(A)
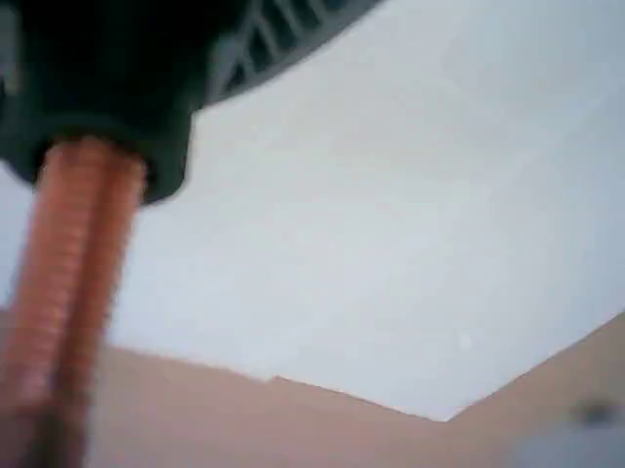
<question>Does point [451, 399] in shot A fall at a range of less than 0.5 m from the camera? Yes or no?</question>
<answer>yes</answer>
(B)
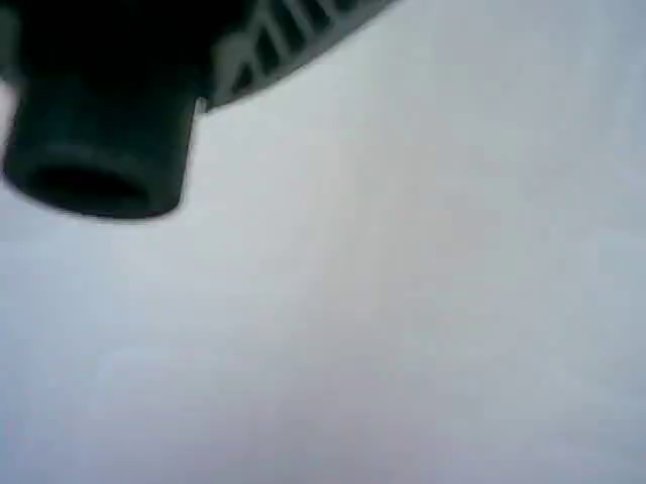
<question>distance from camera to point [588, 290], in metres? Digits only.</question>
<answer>0.308</answer>
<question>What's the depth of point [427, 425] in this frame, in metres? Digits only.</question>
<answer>0.299</answer>
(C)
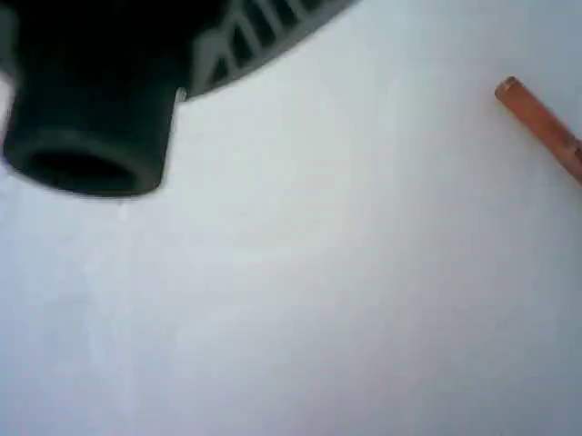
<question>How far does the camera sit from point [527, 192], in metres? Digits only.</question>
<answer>0.280</answer>
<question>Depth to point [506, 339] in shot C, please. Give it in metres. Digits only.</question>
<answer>0.279</answer>
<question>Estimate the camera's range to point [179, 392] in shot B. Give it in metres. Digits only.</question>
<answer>0.305</answer>
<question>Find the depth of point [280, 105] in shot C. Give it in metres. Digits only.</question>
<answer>0.285</answer>
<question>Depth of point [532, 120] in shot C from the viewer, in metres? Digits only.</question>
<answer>0.267</answer>
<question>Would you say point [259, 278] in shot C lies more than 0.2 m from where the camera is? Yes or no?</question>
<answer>yes</answer>
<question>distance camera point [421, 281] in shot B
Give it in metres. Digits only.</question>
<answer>0.311</answer>
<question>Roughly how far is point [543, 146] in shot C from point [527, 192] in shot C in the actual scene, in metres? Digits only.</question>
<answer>0.033</answer>
